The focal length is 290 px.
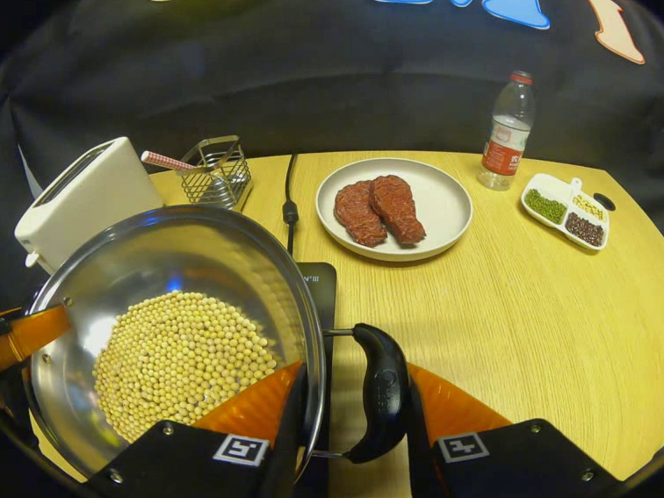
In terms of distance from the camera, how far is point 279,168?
0.478 m

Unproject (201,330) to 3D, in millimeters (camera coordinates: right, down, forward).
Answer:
(-112, 78, 213)

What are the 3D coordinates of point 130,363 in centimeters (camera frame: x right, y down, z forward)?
(-18.2, 11.3, 18.3)

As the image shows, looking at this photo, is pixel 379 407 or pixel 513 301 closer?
pixel 379 407

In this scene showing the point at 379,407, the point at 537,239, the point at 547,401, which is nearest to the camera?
the point at 379,407

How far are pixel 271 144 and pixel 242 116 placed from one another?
3.45 inches

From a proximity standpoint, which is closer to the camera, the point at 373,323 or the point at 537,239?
the point at 373,323

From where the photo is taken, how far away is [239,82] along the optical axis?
1.267 feet

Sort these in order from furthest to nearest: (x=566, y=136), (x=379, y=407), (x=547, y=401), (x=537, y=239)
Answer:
(x=566, y=136) → (x=537, y=239) → (x=547, y=401) → (x=379, y=407)

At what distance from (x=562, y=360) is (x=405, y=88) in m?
0.510

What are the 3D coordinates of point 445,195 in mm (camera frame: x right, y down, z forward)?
(164, -89, 377)

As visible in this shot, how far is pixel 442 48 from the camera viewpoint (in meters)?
0.331

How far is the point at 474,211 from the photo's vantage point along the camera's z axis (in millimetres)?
365

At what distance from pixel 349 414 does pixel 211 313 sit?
15.6cm

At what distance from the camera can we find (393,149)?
0.508m

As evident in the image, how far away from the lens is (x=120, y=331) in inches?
8.18

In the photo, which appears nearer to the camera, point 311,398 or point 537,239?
point 311,398

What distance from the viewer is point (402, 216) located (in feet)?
1.098

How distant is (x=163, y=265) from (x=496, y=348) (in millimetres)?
335

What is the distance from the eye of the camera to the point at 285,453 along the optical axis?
0.222ft

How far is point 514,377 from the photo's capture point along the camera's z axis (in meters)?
0.201

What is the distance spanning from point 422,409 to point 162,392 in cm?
19.7
